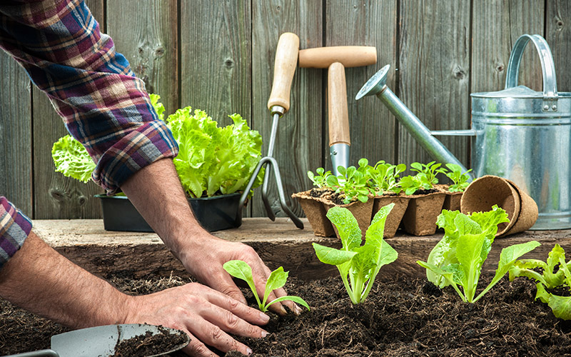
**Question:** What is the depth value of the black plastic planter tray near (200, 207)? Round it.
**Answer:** Somewhere near 124 centimeters.

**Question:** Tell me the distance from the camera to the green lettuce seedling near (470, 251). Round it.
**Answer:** It's about 90 centimeters away.

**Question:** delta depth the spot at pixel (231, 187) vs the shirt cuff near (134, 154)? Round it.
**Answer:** The spot at pixel (231, 187) is farther by 31 centimeters.

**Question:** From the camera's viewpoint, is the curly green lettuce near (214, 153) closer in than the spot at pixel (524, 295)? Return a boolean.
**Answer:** False

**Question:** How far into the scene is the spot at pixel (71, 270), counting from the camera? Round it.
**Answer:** The camera is 85 centimeters from the spot at pixel (71, 270).

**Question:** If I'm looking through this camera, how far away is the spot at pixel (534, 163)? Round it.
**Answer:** Its depth is about 124 centimeters.

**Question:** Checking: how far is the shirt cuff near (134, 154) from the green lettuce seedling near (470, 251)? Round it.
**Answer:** 43 centimeters or so.

